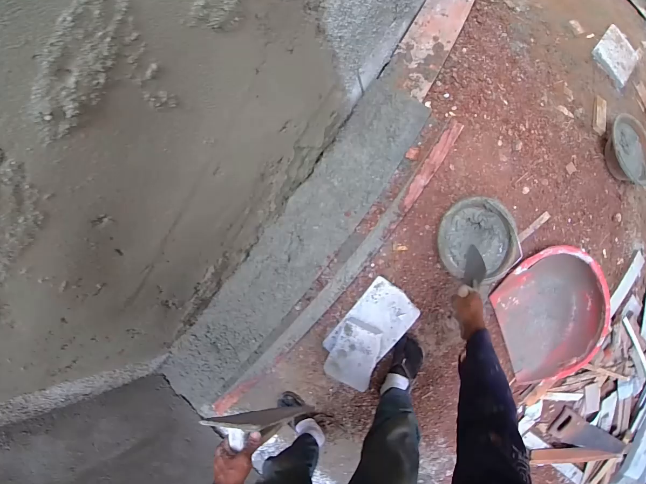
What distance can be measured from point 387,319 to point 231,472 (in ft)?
2.456

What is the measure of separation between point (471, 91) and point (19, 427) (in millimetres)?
1924

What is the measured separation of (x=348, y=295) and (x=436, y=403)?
0.551 m

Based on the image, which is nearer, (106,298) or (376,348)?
(106,298)

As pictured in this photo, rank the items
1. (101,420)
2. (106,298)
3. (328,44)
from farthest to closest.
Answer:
(101,420) > (328,44) > (106,298)

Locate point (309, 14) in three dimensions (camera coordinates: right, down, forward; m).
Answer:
(0.001, -0.475, 0.580)

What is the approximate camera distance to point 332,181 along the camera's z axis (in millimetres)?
1141

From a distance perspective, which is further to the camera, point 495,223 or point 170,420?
point 170,420

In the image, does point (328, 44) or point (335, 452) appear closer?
point (328, 44)

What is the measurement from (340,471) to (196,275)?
103.3 cm

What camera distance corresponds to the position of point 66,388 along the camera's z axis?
743 mm

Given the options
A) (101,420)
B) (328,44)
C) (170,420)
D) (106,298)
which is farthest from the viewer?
(170,420)

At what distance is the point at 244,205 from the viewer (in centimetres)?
92.0

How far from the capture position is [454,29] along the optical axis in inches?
39.39

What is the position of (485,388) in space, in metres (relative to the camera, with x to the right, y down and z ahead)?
(0.264, 0.219, 0.432)

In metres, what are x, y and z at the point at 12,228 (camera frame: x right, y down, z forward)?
(-0.442, -0.014, 0.322)

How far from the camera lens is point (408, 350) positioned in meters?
1.106

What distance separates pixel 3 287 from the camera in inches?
14.07

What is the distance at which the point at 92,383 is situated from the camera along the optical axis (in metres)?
0.870

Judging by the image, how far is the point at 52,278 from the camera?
455mm

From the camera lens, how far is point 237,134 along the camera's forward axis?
662 mm

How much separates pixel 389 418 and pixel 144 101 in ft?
2.660

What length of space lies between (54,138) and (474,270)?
93.7cm
